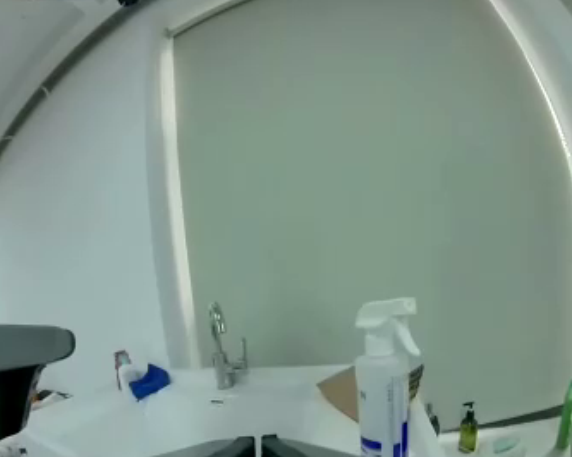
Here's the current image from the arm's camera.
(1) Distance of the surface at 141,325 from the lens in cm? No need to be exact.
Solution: 84 centimeters
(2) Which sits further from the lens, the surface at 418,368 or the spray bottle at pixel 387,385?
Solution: The surface at 418,368
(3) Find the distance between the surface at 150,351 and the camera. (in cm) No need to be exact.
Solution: 81 centimeters
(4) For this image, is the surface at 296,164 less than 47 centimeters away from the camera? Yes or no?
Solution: No
